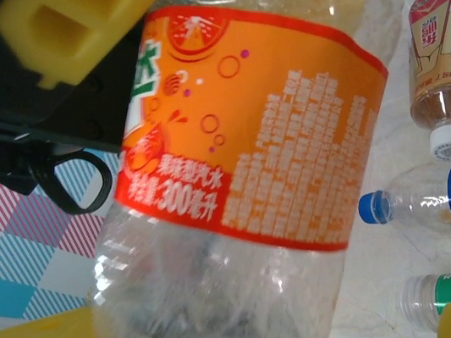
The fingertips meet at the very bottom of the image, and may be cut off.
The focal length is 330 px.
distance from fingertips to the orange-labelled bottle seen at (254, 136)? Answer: Approx. 5.6 cm
